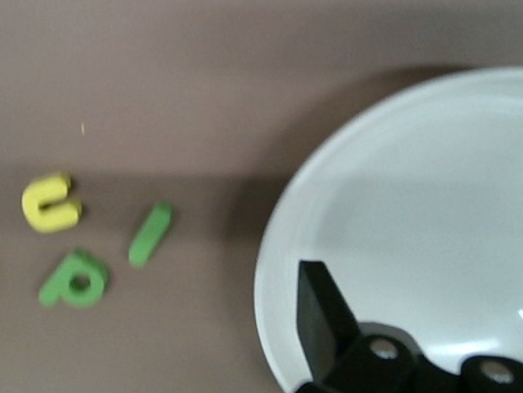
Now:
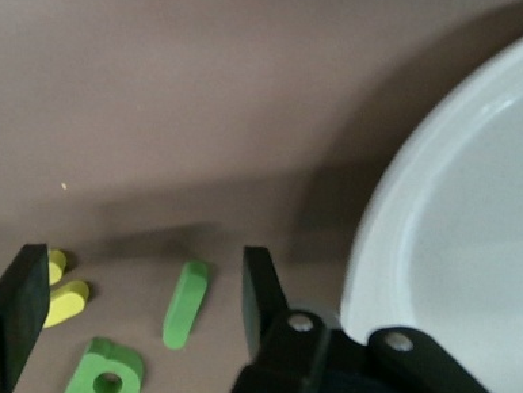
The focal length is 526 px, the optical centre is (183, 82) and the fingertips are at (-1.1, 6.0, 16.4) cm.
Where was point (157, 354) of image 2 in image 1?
[121, 268]
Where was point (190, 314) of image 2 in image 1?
[152, 243]
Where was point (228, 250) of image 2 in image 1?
[188, 199]
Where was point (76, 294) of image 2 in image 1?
[73, 208]
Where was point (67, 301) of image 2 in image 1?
[65, 212]
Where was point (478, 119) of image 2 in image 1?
[363, 148]
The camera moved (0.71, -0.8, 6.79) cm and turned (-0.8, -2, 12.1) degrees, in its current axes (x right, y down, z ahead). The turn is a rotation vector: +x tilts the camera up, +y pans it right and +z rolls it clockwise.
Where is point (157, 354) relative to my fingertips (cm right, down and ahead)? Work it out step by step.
Match in image 1: (121, 268)
Lens distortion: small
Without the rotation = (121, 268) rotated by (0.8, 2, -12.1) degrees = (179, 266)
Shift in y = 266 - 354 = -88 px
Pixels from centre = 266 - 82 = 184 px
Depth = (focal length * move down - pixels from centre * move ahead) / shift = (526 * (-0.8) - 184 * 6.79) / (-88) = (-420.8 - 1249.36) / (-88) = -1670.16 / (-88) = 19.0 cm
Right of the camera = (x - centre x) * depth / focal length = (157 - 183) * 19.0 / 526 = -0.9 cm
Down from the camera = (y - centre y) * depth / focal length = (354 - 82) * 19.0 / 526 = 9.8 cm
Offset = (right, down, depth) - fingertips = (-0.9, 9.8, 19.0) - (-1.1, 6.0, 16.4) = (0.2, 3.8, 2.6) cm
Would the fingertips close on that exact spot? no
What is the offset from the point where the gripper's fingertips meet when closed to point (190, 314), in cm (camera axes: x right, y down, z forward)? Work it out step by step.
Match in image 1: (152, 243)
Lens distortion: small
Without the rotation = (152, 243) rotated by (0.8, 2, -12.1) degrees = (204, 236)
Shift in y = 236 - 314 = -78 px
Pixels from centre = 236 - 82 = 154 px
Depth = (focal length * move down - pixels from centre * move ahead) / shift = (526 * (-0.8) - 154 * 6.79) / (-78) = (-420.8 - 1045.66) / (-78) = -1466.46 / (-78) = 18.8 cm
Right of the camera = (x - centre x) * depth / focal length = (190 - 183) * 18.8 / 526 = 0.3 cm
Down from the camera = (y - centre y) * depth / focal length = (314 - 82) * 18.8 / 526 = 8.3 cm
Offset = (right, down, depth) - fingertips = (0.3, 8.3, 18.8) - (-1.1, 6.0, 16.4) = (1.4, 2.3, 2.4) cm
Would the fingertips close on that exact spot? no
